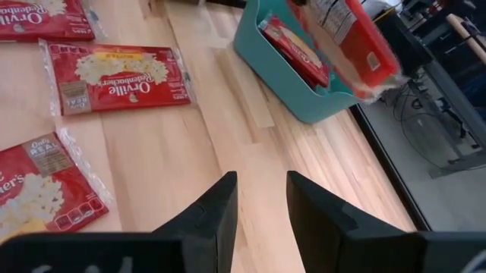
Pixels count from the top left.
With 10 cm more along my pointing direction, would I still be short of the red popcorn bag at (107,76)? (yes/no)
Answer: Yes.
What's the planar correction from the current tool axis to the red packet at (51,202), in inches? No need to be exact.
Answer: The alignment correction needed for the red packet at (51,202) in the tool frame is 8 in left and 3 in down.
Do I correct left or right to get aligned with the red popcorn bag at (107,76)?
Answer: Pretty sure it's left.
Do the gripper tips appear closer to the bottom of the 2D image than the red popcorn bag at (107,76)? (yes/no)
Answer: Yes.
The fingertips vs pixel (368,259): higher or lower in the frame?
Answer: In the frame, the fingertips appear higher than pixel (368,259).
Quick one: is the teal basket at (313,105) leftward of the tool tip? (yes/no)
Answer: No.
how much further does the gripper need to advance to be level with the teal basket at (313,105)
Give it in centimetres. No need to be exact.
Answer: About 33 cm along the axis.
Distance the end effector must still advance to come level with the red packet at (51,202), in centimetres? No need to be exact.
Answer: 10 cm along the approach axis.
